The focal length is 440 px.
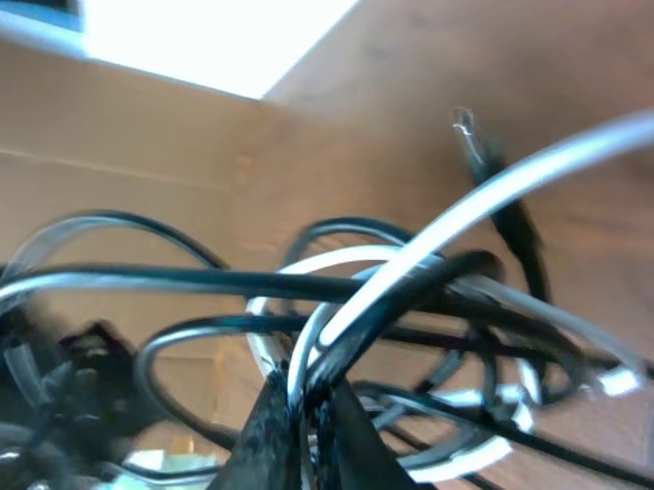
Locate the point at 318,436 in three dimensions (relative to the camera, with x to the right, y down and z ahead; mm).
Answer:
(-2, 31, 71)

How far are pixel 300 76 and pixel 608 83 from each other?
0.554m

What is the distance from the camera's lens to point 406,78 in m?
0.460

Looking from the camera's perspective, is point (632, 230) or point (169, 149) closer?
point (632, 230)

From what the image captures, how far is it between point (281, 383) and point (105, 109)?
0.932 meters

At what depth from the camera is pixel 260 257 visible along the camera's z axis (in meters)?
0.810

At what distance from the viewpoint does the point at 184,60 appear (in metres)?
0.850

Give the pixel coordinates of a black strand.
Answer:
(374, 323)

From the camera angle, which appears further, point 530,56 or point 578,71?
point 530,56

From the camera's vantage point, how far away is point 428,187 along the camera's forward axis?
16.11 inches

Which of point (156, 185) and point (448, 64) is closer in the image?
point (448, 64)

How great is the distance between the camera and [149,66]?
891 mm

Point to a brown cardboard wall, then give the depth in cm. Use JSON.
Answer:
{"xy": [106, 150], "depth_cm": 86.1}

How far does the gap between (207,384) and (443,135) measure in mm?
807

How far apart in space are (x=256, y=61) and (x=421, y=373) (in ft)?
2.197

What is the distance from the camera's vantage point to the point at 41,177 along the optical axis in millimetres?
812

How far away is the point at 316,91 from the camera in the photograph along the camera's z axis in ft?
2.216

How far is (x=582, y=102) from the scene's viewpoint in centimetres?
28.5

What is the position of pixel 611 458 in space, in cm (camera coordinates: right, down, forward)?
(15.0, 11.3, 24.6)
